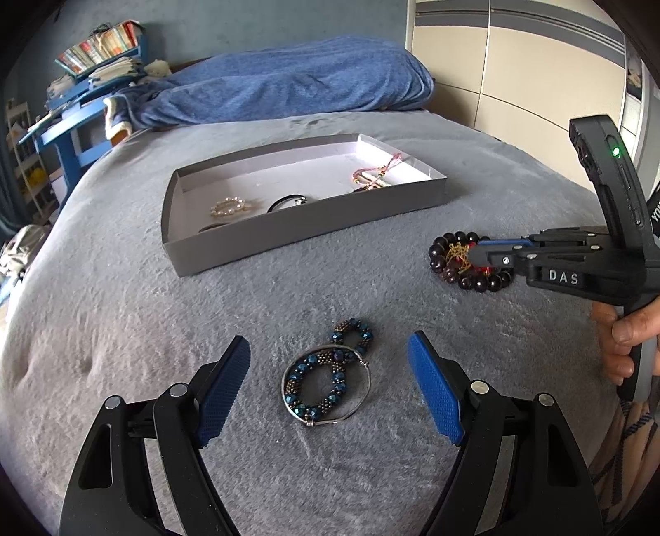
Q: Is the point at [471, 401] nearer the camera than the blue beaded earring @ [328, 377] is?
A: Yes.
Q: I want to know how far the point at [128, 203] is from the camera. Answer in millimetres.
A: Maybe 287 mm.
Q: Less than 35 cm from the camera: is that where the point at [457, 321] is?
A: Yes.
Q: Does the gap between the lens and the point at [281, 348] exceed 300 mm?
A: No.
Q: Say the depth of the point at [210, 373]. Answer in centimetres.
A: About 8.0 cm from the camera.
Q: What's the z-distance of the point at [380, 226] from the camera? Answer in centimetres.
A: That's 23.8 cm.
